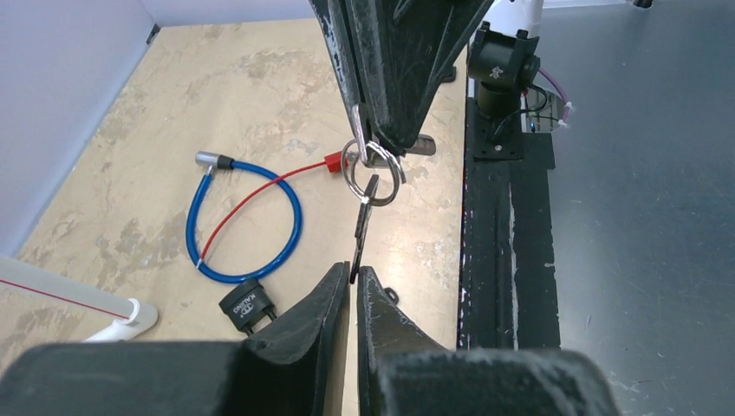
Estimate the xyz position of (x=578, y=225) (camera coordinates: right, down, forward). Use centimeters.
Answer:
(26.5, 1.9, 47.9)

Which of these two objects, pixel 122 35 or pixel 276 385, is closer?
pixel 276 385

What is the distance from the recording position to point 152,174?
2.109ft

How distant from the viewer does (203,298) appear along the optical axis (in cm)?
51.3

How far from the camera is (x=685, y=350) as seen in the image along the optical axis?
394mm

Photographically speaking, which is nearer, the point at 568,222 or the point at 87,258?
the point at 568,222

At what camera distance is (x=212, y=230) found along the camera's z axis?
567 mm

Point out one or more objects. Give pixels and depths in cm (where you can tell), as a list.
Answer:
- key ring (373, 169)
- thin black key (363, 227)
- blue cable lock (243, 221)
- black base rail (507, 260): 47.3 cm

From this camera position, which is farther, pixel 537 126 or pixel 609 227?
pixel 537 126

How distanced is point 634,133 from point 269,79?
624 mm

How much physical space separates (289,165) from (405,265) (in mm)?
257

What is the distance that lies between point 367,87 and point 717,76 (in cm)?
71.6

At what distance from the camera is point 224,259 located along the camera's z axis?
1.770 ft

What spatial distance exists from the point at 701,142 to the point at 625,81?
0.14 metres

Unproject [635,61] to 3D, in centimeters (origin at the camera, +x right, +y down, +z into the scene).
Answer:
(42.7, -24.4, 59.9)

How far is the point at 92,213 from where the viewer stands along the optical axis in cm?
62.0

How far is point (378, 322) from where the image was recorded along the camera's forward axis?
0.09 meters

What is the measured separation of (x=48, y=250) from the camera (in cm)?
59.5
